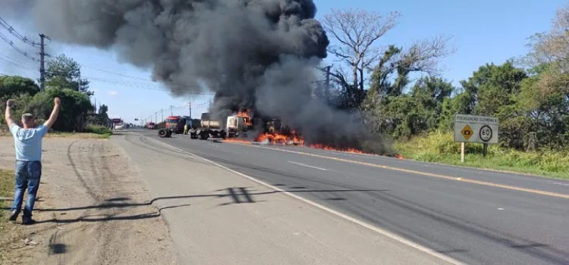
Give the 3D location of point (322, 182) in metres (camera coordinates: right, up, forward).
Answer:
(0.98, -1.27, 12.27)

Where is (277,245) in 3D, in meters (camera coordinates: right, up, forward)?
(-0.09, -1.37, 5.78)

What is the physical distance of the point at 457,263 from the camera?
5105 mm

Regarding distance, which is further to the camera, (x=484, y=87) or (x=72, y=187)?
(x=484, y=87)

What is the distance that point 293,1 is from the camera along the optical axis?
133 ft

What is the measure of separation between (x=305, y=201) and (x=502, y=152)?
19306 millimetres

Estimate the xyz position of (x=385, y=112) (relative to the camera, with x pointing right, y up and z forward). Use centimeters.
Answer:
(852, 169, 4031)

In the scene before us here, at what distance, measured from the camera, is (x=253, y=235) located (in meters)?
6.27

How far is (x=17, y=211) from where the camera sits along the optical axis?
6.67 m

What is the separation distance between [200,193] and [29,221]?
362 cm

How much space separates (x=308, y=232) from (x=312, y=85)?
103 feet

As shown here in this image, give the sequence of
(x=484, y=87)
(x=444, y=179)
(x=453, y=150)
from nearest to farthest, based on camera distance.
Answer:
(x=444, y=179) < (x=453, y=150) < (x=484, y=87)

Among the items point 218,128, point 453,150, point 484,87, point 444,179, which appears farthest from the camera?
point 218,128

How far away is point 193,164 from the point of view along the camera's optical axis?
52.5ft

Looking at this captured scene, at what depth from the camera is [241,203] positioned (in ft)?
28.5

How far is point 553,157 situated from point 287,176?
15670 millimetres

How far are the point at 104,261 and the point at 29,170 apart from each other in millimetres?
2522

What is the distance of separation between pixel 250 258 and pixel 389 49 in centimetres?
4657

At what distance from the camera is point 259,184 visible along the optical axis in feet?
37.1

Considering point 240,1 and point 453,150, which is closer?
point 453,150

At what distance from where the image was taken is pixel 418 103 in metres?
41.3

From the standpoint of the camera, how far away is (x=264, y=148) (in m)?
27.9

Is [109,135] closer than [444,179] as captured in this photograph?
No
